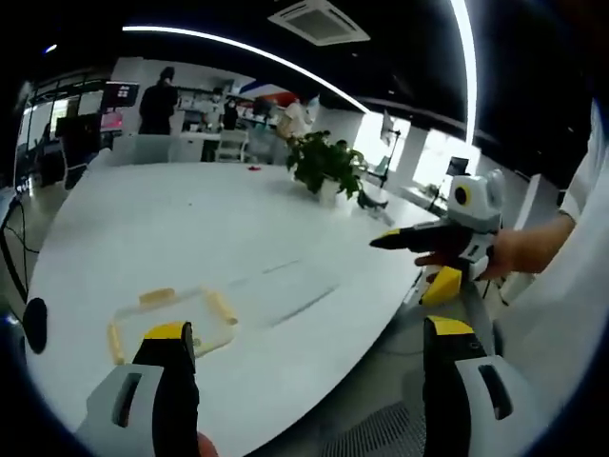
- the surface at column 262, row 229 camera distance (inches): 21.2
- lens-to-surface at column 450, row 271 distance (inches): 6.6
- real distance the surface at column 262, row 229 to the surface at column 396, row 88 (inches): 210.2
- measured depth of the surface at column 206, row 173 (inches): 33.8
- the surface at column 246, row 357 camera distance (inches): 8.7
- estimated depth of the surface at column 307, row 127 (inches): 63.8
